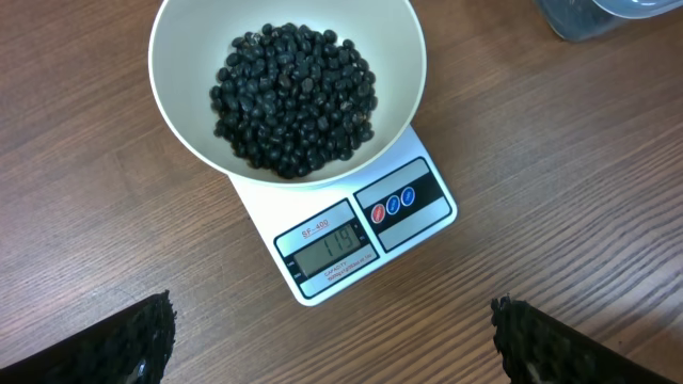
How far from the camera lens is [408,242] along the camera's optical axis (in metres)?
0.28

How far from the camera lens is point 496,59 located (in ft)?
1.11

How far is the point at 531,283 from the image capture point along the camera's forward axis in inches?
11.97

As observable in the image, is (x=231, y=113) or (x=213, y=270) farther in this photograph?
(x=213, y=270)

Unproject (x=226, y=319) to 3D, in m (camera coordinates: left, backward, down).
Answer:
(0.094, -0.280, 0.103)

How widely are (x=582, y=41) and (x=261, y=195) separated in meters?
0.34

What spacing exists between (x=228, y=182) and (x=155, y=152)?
0.227 ft

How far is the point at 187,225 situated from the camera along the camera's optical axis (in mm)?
289

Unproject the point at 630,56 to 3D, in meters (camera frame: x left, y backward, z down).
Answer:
(-0.293, -0.349, -0.139)

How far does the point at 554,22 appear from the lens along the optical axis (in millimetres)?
337

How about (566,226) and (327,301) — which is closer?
(327,301)

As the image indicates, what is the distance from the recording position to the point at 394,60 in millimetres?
252

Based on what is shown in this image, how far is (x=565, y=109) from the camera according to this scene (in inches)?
13.15

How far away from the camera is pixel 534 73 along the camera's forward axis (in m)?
0.34

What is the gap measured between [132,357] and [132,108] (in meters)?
0.28

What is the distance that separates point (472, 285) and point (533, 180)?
4.46 inches

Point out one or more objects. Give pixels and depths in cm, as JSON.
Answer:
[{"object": "white bowl", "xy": [176, 107], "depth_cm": 21.4}, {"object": "scale", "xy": [333, 248], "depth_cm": 27.8}]

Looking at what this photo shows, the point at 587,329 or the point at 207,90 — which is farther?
the point at 587,329
